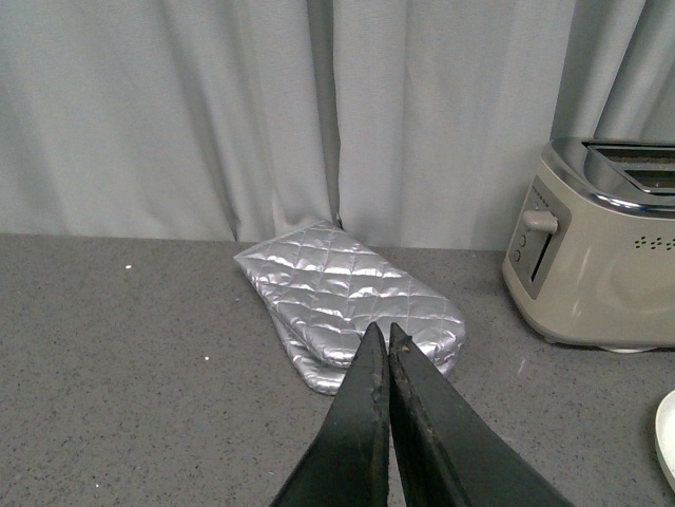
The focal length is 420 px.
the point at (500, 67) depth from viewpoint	466 millimeters
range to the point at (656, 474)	351 millimeters
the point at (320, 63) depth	489 millimeters
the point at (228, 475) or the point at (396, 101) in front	the point at (228, 475)
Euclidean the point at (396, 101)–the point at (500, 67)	120 millimeters
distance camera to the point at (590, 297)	411 millimeters
